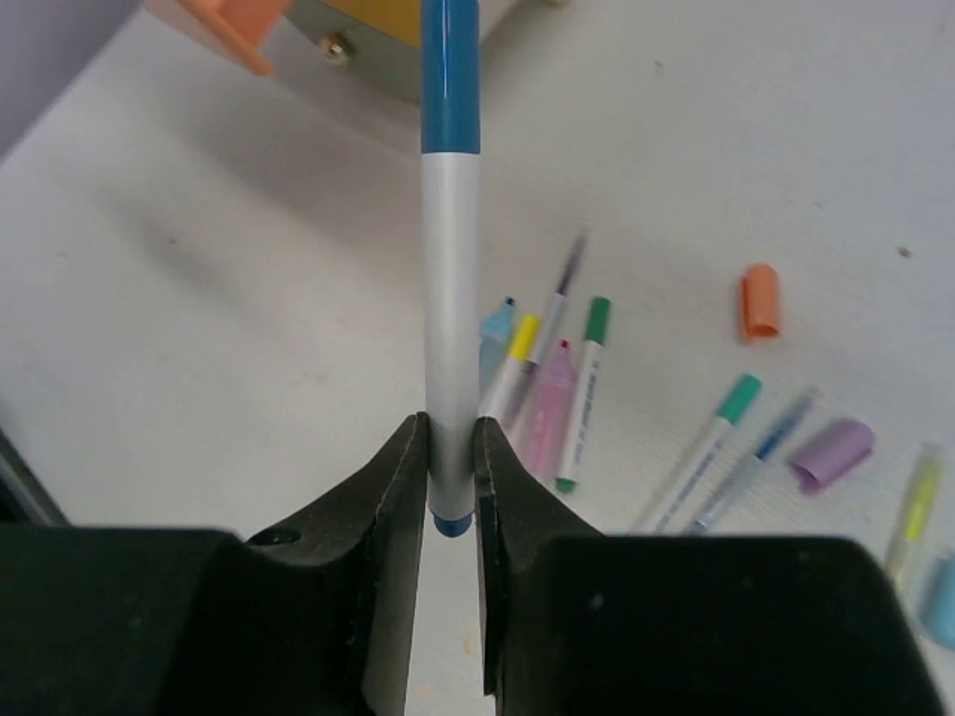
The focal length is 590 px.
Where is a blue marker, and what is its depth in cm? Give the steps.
Position in the image: (458, 149)
Endpoints: (426, 268), (476, 268)
Size in pixels = 476 - 426 = 50 px
Actual size ≈ 1.1 cm
Distance from the camera = focal length × actual size / size in pixels = 590 × 1.1 / 50 = 13.0 cm
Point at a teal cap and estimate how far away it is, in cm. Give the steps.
Position in the image: (748, 387)
Endpoints: (725, 420), (754, 377)
Size in pixels = √((754 - 725)² + (420 - 377)²) = 52 px
Actual size ≈ 3.0 cm
Distance from the camera = focal length × actual size / size in pixels = 590 × 3.0 / 52 = 34.0 cm
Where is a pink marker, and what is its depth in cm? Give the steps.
Position in the image: (545, 425)
Endpoints: (531, 407), (568, 414)
Size in pixels = √((568 - 531)² + (414 - 407)²) = 38 px
Actual size ≈ 2.2 cm
Distance from the camera = focal length × actual size / size in pixels = 590 × 2.2 / 38 = 34.2 cm
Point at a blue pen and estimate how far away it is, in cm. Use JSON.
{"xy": [751, 466], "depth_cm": 32.5}
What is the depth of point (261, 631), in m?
0.043
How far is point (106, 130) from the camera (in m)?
0.555
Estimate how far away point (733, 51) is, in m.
0.408
